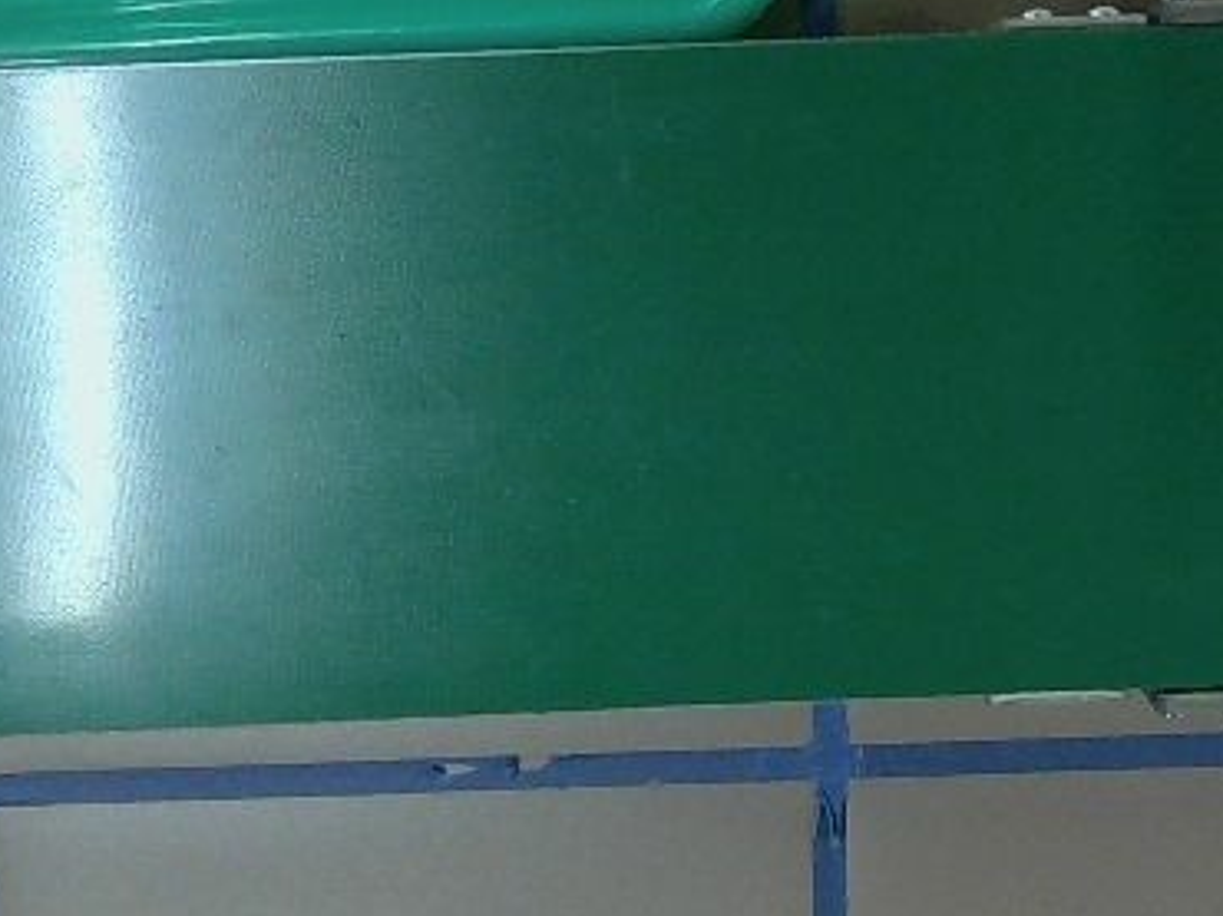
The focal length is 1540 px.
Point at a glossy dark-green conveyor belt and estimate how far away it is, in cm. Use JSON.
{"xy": [986, 362], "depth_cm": 34.3}
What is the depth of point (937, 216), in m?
0.34
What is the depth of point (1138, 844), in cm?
44.0
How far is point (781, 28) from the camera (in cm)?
39.7
